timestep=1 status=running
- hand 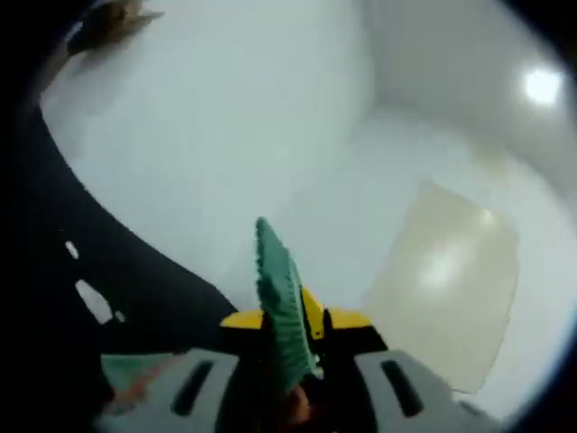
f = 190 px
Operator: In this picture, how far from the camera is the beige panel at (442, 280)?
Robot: 47.1 cm.
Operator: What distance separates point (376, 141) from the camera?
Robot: 96.4 cm.
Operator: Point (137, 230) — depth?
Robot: 39.7 cm.
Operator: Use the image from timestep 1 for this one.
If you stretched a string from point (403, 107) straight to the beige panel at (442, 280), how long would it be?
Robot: 130.2 cm.
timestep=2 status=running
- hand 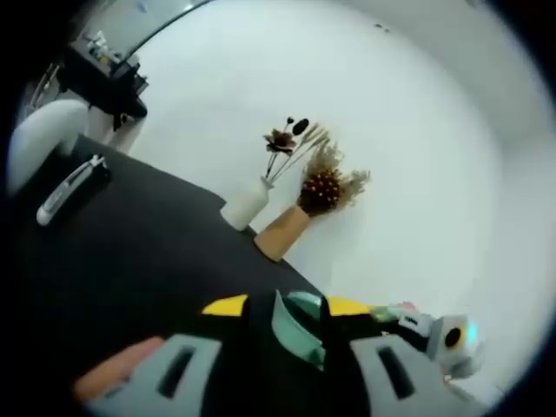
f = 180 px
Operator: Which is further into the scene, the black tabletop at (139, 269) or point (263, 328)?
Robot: Point (263, 328).
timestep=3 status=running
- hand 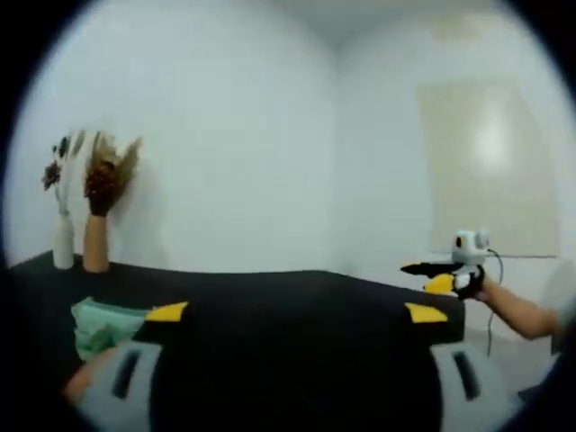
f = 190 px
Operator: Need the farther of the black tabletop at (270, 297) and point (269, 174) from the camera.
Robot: Point (269, 174).
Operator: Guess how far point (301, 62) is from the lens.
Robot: 83.7 cm.
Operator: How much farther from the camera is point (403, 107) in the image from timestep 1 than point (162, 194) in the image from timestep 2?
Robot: 90.1 cm.
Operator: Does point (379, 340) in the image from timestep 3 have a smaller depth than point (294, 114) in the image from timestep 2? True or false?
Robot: True.
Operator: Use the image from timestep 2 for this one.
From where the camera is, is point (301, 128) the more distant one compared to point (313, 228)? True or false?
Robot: False.
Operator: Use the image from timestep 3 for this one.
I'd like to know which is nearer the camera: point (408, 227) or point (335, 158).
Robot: Point (408, 227).
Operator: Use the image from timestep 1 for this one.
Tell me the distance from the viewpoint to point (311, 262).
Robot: 67.2 cm.
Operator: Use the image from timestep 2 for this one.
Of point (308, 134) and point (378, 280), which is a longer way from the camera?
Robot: Point (378, 280).
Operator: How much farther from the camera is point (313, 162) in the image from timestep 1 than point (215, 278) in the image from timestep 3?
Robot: 39.3 cm.
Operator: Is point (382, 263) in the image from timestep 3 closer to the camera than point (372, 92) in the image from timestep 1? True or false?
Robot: True.
